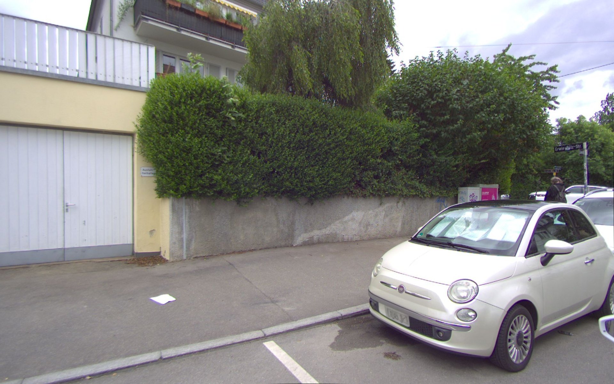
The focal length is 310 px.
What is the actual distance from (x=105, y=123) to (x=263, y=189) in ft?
10.8

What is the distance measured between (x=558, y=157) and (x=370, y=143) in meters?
23.0

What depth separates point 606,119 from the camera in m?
50.2

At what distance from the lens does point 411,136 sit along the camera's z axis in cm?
906

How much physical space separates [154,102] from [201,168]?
1408mm

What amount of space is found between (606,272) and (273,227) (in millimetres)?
5540

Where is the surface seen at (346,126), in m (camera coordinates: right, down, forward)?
(0.89, -1.58, 7.62)

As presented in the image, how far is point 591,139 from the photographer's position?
22099 millimetres

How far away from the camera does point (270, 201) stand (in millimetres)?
7103

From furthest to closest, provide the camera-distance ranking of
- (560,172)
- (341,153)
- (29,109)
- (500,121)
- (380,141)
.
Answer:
(560,172), (500,121), (380,141), (341,153), (29,109)

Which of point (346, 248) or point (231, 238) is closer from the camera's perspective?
point (231, 238)

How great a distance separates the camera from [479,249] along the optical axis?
3.15 meters

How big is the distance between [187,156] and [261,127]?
1660mm

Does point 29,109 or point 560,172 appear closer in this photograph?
point 29,109

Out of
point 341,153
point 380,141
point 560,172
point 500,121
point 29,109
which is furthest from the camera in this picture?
point 560,172

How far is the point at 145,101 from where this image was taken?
615cm

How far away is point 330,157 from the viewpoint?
747 centimetres

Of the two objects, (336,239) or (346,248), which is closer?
(346,248)

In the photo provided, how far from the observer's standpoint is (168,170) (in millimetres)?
5876

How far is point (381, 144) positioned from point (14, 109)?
24.7ft

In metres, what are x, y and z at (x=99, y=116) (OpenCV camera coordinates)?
(-4.04, -1.44, 6.06)

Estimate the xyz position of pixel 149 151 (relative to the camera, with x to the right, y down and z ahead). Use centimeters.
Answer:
(-301, -77, 592)

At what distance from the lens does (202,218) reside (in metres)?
6.33
